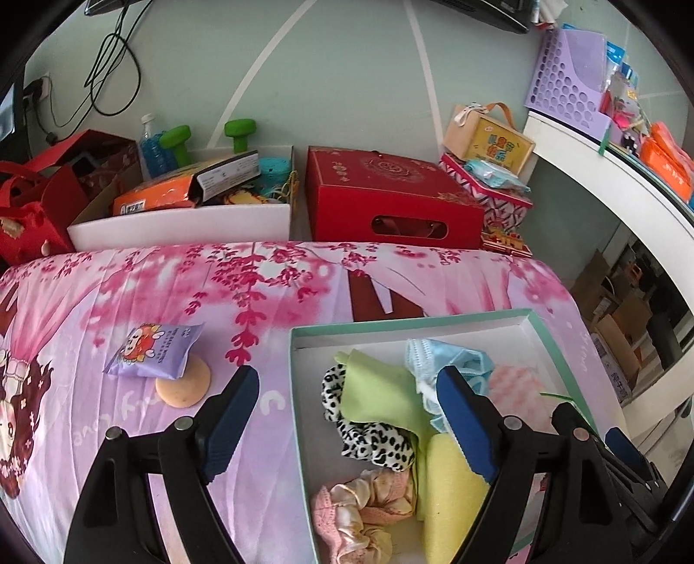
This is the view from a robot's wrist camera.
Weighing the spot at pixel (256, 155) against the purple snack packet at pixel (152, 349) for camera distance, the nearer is the purple snack packet at pixel (152, 349).
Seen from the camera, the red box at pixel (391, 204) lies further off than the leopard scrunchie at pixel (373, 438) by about 27.7cm.
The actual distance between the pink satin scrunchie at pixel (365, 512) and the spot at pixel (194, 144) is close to 72.0cm.
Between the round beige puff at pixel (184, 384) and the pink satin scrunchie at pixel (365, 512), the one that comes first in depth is the pink satin scrunchie.
